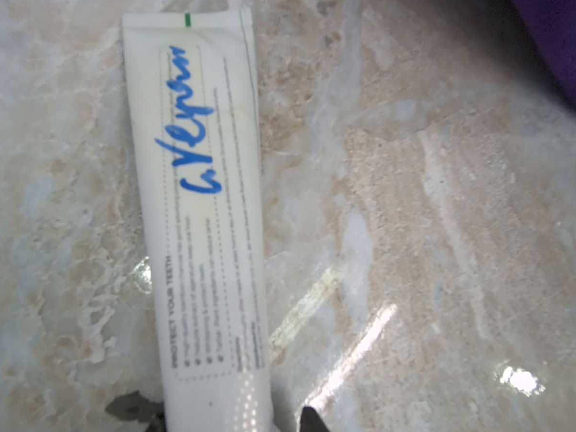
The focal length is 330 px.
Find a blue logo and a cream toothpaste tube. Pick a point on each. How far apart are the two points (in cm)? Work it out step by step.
Blue logo: pixel (188, 113), depth ~ 10.8 cm
Cream toothpaste tube: pixel (192, 72), depth ~ 11.3 cm
Offset in the image plane ~ 1.5 cm
Depth offset = 11.3 - 10.8 = 0.5 cm
Straight-line distance = sqrt(offset in the image plane**2 + depth offset**2) = sqrt(1.5**2 + 0.5**2) = 1.6 cm
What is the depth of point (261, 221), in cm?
11.4
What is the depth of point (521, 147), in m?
0.138
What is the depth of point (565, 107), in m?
0.147
